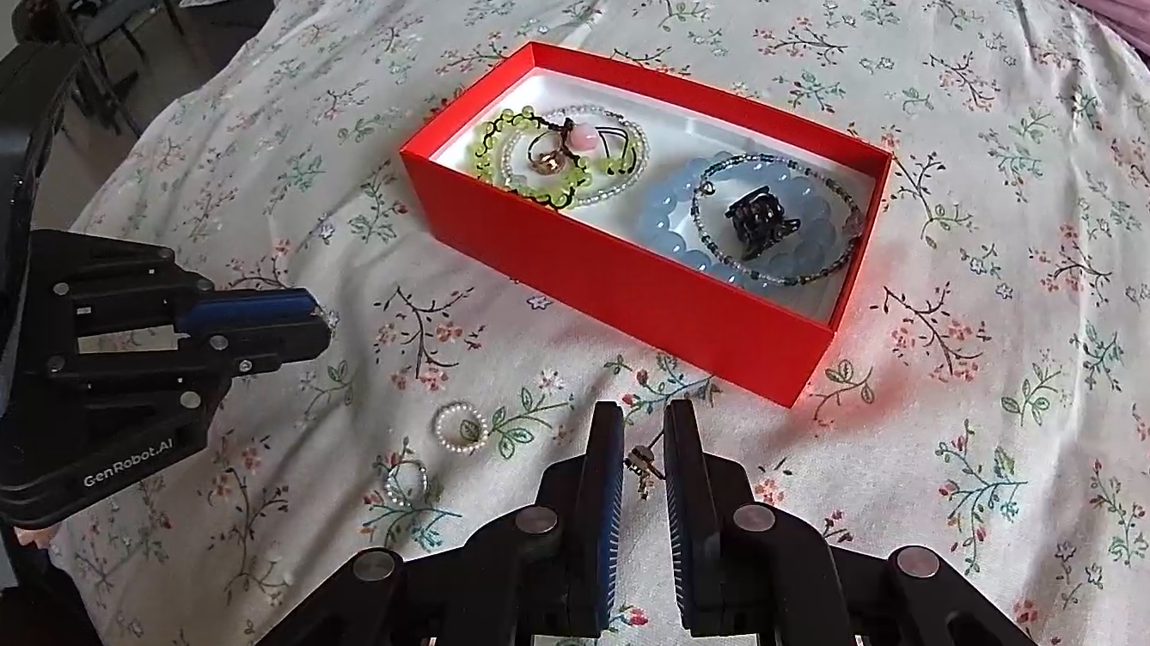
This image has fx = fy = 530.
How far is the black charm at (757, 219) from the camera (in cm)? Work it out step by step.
True size ≈ 2.0 cm
Edges: (743, 197), (774, 245)
Size in pixels = sqrt((774 - 743)^2 + (245 - 197)^2) = 57 px
Depth = focal length * true size / size in pixels = 530 * 2.0 / 57 = 18.6 cm
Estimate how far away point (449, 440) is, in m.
0.18
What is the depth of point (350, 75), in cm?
33.0
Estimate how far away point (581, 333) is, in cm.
20.7
